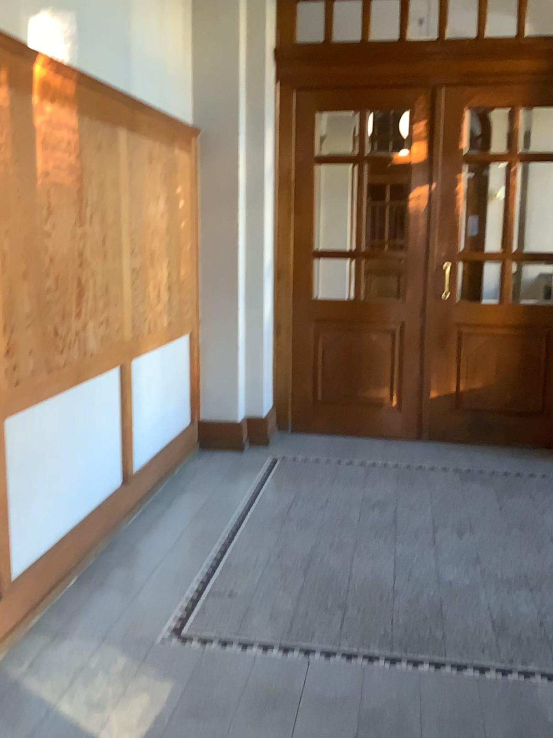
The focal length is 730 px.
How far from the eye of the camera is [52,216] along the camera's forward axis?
2951 mm

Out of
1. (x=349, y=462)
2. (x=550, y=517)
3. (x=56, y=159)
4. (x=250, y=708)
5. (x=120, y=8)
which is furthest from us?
(x=349, y=462)

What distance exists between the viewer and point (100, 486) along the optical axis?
3691 mm

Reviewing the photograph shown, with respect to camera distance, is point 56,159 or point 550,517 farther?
point 550,517

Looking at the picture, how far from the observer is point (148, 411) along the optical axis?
14.2 feet

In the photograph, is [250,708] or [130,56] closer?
[250,708]

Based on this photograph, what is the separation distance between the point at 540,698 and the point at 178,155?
11.8 feet

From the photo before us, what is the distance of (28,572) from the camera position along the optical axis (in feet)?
9.70

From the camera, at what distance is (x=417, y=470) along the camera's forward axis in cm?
486

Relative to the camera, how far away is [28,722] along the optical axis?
2378mm

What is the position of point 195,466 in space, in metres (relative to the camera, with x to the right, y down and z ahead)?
(-0.55, 0.66, 4.98)

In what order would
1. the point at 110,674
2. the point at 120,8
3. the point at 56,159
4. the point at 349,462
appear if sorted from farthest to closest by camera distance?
the point at 349,462, the point at 120,8, the point at 56,159, the point at 110,674

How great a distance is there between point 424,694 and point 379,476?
2236 mm

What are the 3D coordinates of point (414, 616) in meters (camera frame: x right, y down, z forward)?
(0.57, 1.02, 3.05)

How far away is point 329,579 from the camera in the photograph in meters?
3.38

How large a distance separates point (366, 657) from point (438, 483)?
1.99m

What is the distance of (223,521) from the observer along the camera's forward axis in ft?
13.2

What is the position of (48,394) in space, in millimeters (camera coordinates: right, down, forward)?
(-946, 106, 3042)

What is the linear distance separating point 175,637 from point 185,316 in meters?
2.49

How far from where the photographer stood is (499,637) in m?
2.91

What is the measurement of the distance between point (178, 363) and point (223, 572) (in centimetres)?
178

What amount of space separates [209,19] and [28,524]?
3540mm
